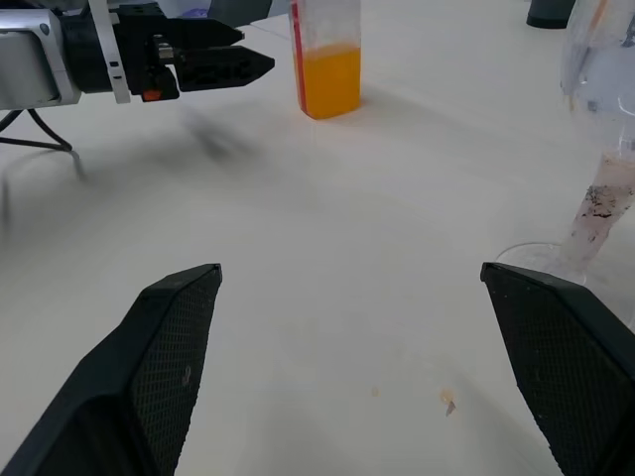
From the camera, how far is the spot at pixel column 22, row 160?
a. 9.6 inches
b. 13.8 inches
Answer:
b. 13.8 inches
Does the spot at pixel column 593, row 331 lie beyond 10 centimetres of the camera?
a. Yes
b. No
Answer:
b. No
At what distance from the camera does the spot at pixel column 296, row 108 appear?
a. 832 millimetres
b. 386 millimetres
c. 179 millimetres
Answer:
b. 386 millimetres
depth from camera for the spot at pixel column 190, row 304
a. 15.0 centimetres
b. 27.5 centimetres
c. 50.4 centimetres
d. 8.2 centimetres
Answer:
d. 8.2 centimetres
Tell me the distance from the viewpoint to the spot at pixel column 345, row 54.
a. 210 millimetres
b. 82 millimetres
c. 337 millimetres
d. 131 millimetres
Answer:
c. 337 millimetres
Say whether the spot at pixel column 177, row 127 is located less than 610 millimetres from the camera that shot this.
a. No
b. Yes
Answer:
b. Yes
